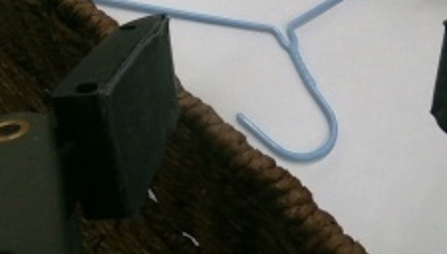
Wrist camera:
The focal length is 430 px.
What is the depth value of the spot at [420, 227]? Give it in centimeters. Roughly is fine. 24 cm
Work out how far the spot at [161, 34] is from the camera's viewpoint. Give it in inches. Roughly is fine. 4 in
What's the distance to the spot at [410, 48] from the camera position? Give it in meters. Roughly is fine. 0.31 m
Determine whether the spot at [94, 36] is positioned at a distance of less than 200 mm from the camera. yes
